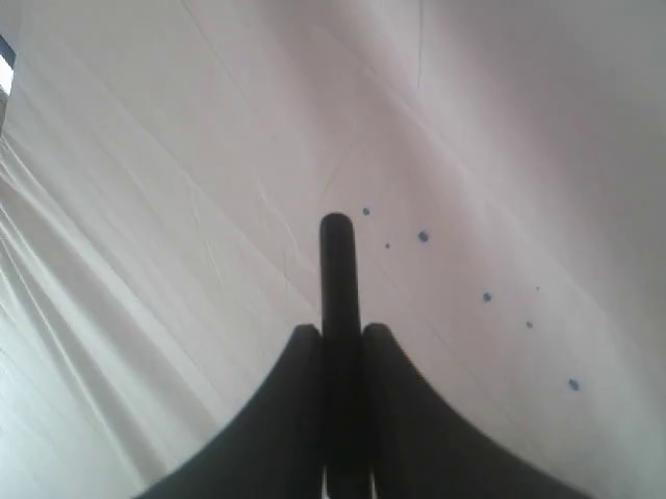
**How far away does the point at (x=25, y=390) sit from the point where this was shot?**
Around 129.9 centimeters

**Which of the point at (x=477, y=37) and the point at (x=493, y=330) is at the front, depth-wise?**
The point at (x=477, y=37)

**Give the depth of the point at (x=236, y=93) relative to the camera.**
Around 56.8 centimeters

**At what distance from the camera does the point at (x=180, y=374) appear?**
Around 85.1 centimeters

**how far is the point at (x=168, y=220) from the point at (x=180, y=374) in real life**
Around 28.2 centimeters

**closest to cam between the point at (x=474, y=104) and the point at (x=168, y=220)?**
The point at (x=474, y=104)

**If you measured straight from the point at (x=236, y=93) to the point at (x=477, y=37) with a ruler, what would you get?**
Around 27.4 centimeters

